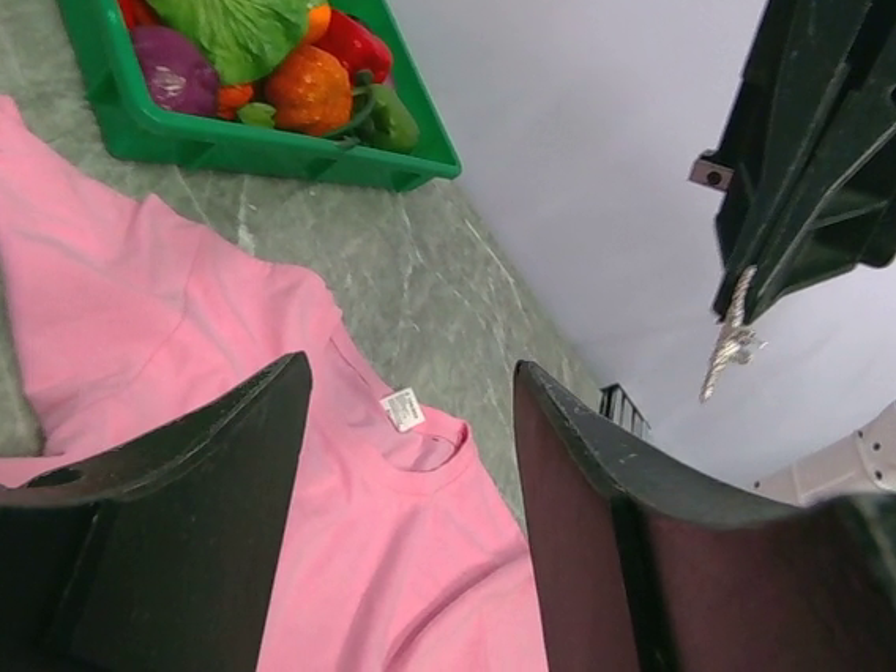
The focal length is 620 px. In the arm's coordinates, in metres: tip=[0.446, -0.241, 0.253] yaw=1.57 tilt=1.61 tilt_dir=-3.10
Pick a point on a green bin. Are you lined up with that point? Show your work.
Green bin: at (139, 128)
Spot straight below the gripper: (42, 581)
Offset right in the picture ≈ -0.064 m (as if seen from straight overhead; perspective puts the point's pixel right of the landing spot)
Offset up in the picture ≈ 0.241 m
Picture right, in the arm's axes = (cos(yaw), sin(yaw)) = (cos(1.57), sin(1.57)) = (0.001, 1.000)
Picture up, in the arm's axes = (-sin(yaw), cos(yaw)) = (-1.000, 0.001)
Move = offset right * picture right + offset up * picture up = -0.064 * (0.001, 1.000) + 0.241 * (-1.000, 0.001) = (-0.241, -0.064) m
Target = tip + move = (0.446, -0.241) + (-0.241, -0.064) = (0.205, -0.305) m
Distance to move = sqrt((-0.241)^2 + (-0.064)^2) = 0.249 m
Lined up (within 0.02 m)? 0.249 >= 0.02, so no
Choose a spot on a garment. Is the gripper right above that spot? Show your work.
Garment: at (142, 316)
Spot straight below the gripper: (42, 581)
Offset right in the picture ≈ -0.011 m (as if seen from straight overhead; perspective puts the point's pixel right of the landing spot)
Offset up in the picture ≈ 0.136 m
Picture right, in the arm's axes = (cos(yaw), sin(yaw)) = (cos(1.57), sin(1.57)) = (0.001, 1.000)
Picture up, in the arm's axes = (-sin(yaw), cos(yaw)) = (-1.000, 0.001)
Move = offset right * picture right + offset up * picture up = -0.011 * (0.001, 1.000) + 0.136 * (-1.000, 0.001) = (-0.136, -0.011) m
Target = tip + move = (0.446, -0.241) + (-0.136, -0.011) = (0.310, -0.252) m
Distance to move = sqrt((-0.136)^2 + (-0.011)^2) = 0.136 m
Lined up (within 0.02 m)? 0.136 >= 0.02, so no
